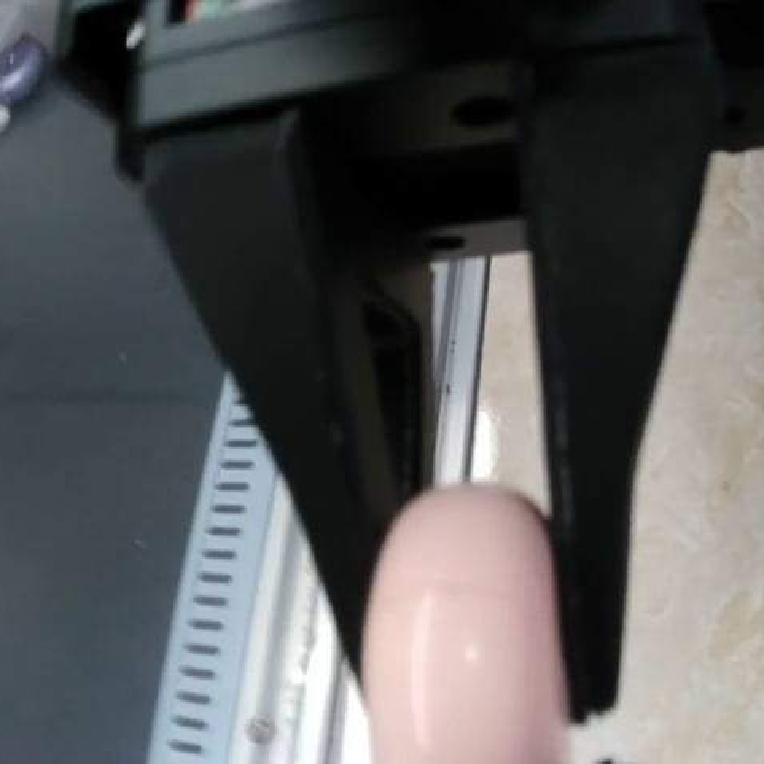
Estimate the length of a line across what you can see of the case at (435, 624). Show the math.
True size ~ 2.1 cm
Edges: (365, 624), (557, 624)
Apparent size = 557 - 365 = 192 px
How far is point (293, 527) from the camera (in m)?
0.355
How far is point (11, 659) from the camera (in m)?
0.358
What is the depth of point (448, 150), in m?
0.121
